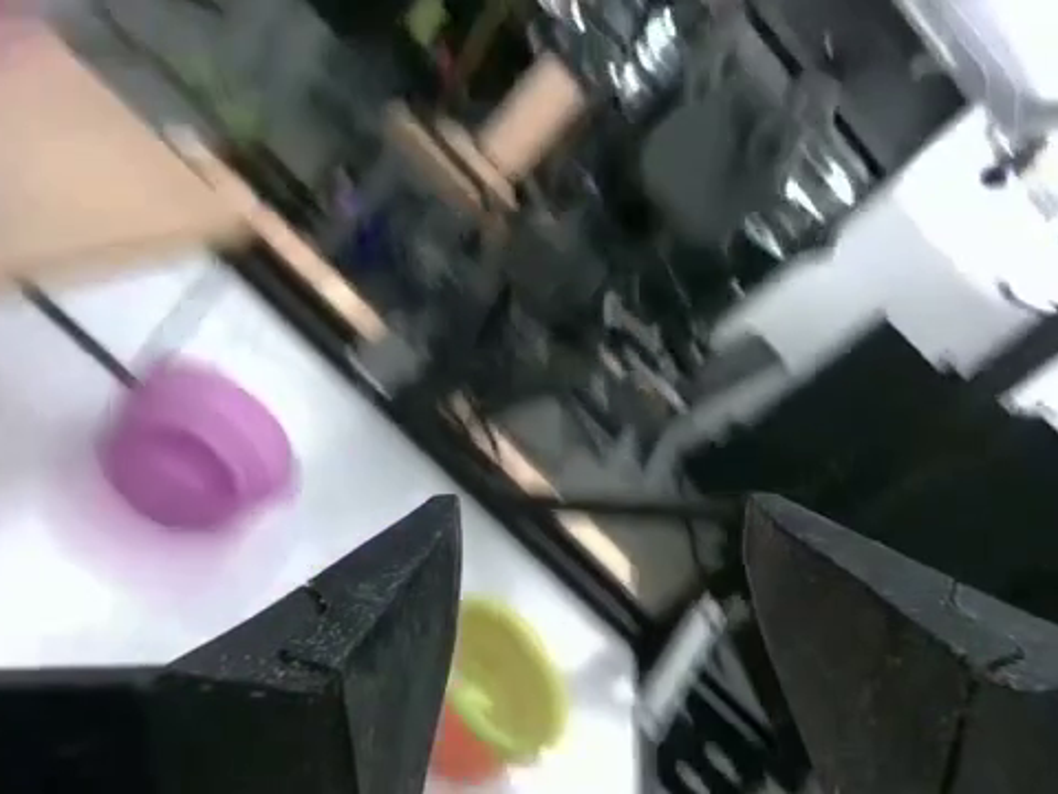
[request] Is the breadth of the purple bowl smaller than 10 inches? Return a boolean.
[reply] true
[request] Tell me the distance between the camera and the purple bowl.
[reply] 18.2 inches
